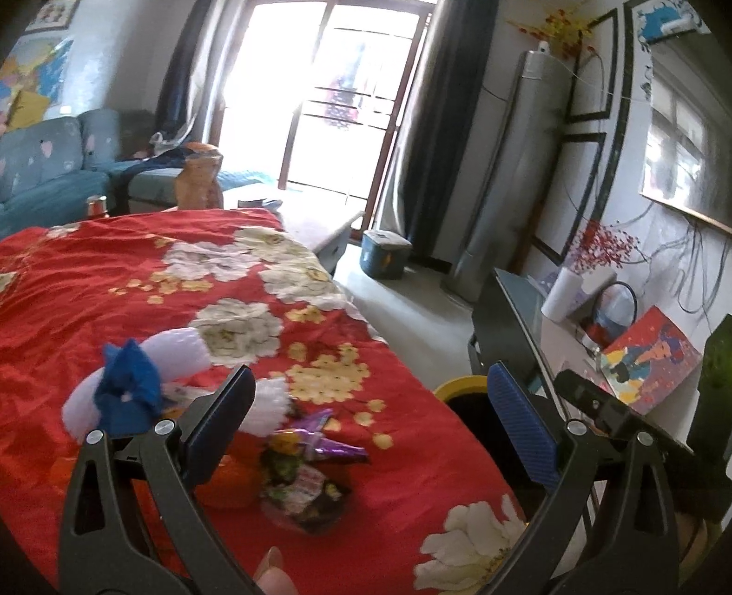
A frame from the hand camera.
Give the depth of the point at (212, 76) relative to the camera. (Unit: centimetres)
169.4 centimetres, roughly.
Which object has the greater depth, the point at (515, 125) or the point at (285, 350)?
That would be the point at (515, 125).
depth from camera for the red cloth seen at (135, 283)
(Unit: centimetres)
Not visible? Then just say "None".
Roughly 29.9 centimetres.
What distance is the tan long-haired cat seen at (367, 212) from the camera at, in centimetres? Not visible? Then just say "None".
None
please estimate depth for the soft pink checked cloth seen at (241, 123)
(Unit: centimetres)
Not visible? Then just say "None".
None
